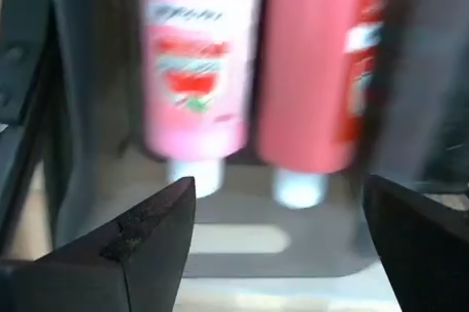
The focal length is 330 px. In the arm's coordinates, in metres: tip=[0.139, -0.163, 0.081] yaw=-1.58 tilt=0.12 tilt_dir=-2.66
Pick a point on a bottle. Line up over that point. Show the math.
Bottle: at (311, 101)
Going straight down, the gripper lands at: (259, 95)
Error right in the picture ≈ 0.018 m
Error up in the picture ≈ 0.016 m
Picture right, in the arm's axes = (cos(yaw), sin(yaw)) = (cos(-1.58), sin(-1.58)) = (-0.009, -1.000)
Picture up, in the arm's axes = (-sin(yaw), cos(yaw)) = (1.000, -0.009)
Move = error right × picture right + error up × picture up = 0.018 × (-0.009, -1.000) + 0.016 × (1.000, -0.009) = (0.016, -0.018) m
New position = tip + move = (0.139, -0.163) + (0.016, -0.018) = (0.155, -0.181) m
Distance to move = √(0.016² + (-0.018)²) = 0.024 m
Lined up before moving (within 0.02 m)? 0.024 ≥ 0.02, so no
